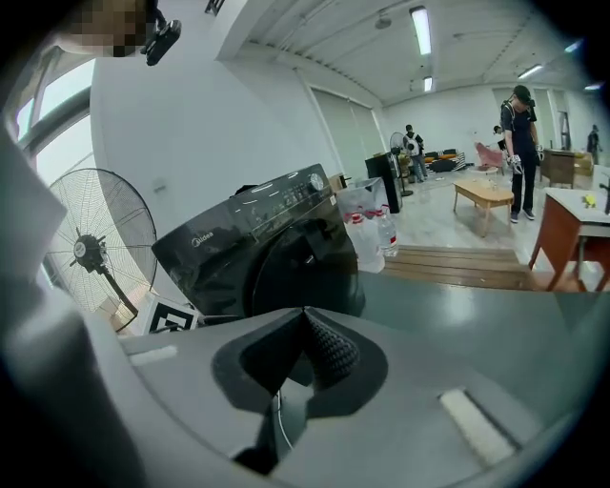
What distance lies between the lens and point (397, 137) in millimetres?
2515

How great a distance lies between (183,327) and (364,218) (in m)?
1.136

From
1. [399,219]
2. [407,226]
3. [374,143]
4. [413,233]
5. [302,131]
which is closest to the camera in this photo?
[302,131]

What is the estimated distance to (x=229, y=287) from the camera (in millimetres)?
301

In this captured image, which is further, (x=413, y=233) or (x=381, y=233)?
(x=413, y=233)

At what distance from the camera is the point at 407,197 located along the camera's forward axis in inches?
108.65

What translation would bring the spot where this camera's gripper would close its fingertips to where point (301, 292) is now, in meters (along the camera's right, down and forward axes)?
(-0.007, 0.108, 0.316)

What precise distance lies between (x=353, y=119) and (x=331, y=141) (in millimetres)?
1757

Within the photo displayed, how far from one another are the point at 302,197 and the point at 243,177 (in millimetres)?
882

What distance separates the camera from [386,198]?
1748 millimetres

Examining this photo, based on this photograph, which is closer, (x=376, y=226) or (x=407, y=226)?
(x=376, y=226)

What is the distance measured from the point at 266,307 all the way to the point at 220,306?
11.4cm

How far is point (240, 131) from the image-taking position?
3.293ft

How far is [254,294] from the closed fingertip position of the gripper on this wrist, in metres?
0.270

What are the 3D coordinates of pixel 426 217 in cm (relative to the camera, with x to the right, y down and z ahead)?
(183.7, -32.4, 182.3)

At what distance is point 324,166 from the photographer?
5.708 feet

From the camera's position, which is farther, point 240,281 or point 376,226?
point 376,226

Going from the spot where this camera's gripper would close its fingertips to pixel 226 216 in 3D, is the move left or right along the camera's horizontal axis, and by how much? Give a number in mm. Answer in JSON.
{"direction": "left", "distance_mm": 171}

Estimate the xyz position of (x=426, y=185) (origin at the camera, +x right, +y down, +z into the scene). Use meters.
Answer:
(3.128, -1.396, 2.991)

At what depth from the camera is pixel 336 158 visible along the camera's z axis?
1.893 m

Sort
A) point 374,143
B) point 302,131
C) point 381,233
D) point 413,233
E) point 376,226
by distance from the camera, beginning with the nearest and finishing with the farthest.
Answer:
1. point 376,226
2. point 381,233
3. point 302,131
4. point 413,233
5. point 374,143

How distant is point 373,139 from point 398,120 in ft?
6.045

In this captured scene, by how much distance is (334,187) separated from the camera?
179.6 cm

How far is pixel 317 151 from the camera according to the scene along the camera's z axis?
165.2 cm

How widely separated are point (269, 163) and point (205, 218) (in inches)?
45.67

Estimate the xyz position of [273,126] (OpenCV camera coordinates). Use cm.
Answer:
(-33.1, -112.4, 120.7)

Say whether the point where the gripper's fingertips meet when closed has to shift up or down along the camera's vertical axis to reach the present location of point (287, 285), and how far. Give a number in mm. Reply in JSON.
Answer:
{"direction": "down", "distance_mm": 77}
